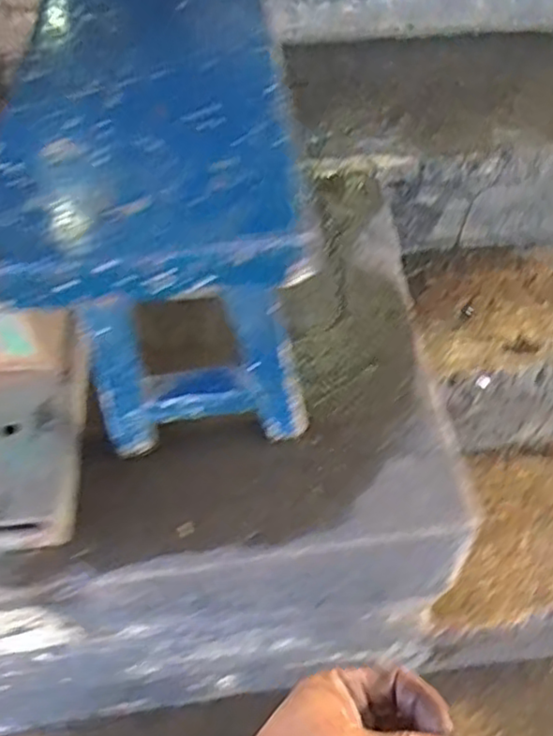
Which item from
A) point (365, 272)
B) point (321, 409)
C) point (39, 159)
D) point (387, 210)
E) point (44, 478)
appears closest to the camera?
point (39, 159)

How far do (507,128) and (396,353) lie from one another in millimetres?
615

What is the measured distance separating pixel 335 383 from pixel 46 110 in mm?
509

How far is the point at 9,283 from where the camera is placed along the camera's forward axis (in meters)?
0.425

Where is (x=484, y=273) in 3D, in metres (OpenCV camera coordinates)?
(0.412, -0.187, 1.313)

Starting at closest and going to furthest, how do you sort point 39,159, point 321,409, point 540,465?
point 39,159
point 321,409
point 540,465

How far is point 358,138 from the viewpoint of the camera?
124.6cm

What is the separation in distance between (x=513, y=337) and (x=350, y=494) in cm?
57.0

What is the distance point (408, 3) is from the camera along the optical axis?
1.432 meters

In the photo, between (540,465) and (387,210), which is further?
(540,465)

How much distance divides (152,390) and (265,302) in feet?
0.616

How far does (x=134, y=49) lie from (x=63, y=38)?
0.070m

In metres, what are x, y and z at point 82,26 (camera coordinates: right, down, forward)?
(-0.172, -0.304, 0.581)

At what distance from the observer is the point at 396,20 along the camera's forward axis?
57.34 inches

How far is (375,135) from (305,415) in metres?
0.669

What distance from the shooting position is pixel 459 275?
131.3cm

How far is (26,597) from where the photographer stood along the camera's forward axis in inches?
28.86

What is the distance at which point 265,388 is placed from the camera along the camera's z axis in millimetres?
754

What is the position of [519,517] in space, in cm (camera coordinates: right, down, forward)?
(43.7, 26.8, 120.2)

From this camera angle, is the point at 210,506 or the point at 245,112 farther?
the point at 210,506

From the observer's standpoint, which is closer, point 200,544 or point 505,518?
point 200,544

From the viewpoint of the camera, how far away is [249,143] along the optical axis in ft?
1.612

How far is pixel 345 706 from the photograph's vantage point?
0.353 m
